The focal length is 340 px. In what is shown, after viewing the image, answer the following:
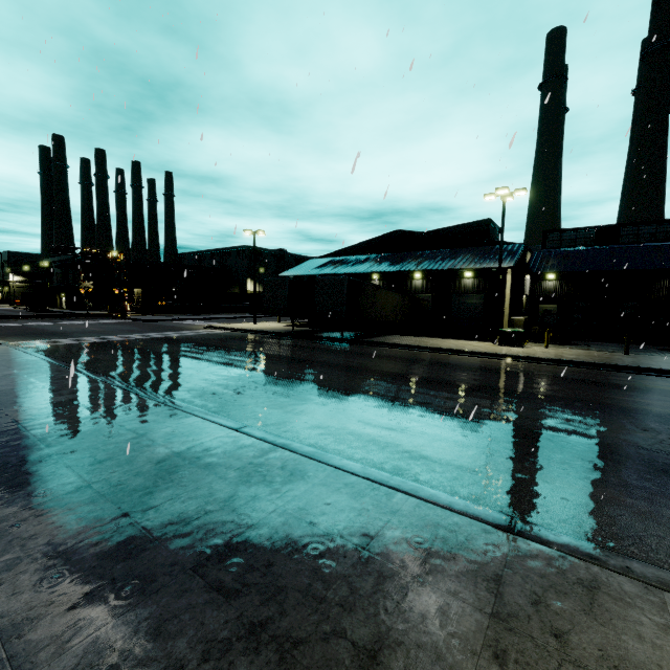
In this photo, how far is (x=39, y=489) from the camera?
4.60 m

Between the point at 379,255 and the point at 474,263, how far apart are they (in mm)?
11808

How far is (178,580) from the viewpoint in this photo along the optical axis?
3.16 meters

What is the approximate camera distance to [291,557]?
11.4ft

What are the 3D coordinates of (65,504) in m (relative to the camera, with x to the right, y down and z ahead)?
(-3.45, 2.16, 4.29)

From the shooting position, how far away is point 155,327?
111ft

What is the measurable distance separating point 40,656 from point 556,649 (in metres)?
3.88

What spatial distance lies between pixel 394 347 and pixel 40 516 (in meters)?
19.1

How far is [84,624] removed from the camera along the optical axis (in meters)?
2.71

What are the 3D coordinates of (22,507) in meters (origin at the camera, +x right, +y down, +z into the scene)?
(-3.92, 2.16, 4.20)

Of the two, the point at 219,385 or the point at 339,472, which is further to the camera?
the point at 219,385

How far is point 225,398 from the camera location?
991 centimetres

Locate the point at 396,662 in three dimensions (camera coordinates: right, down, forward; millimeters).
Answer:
(453, 2419, 2477)

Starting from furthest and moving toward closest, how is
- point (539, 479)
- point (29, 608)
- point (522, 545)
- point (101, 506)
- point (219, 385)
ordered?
point (219, 385) → point (539, 479) → point (101, 506) → point (522, 545) → point (29, 608)

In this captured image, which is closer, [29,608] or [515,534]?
[29,608]

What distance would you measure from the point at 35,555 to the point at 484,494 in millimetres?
5637

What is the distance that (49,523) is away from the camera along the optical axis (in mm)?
3904

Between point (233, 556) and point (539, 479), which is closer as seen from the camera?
point (233, 556)

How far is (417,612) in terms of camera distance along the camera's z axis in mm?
2873

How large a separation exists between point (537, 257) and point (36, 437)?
37.4 metres

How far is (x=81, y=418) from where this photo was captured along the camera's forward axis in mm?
7320

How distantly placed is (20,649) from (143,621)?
82 cm

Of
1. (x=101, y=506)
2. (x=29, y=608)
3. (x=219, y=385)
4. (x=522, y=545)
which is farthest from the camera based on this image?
(x=219, y=385)
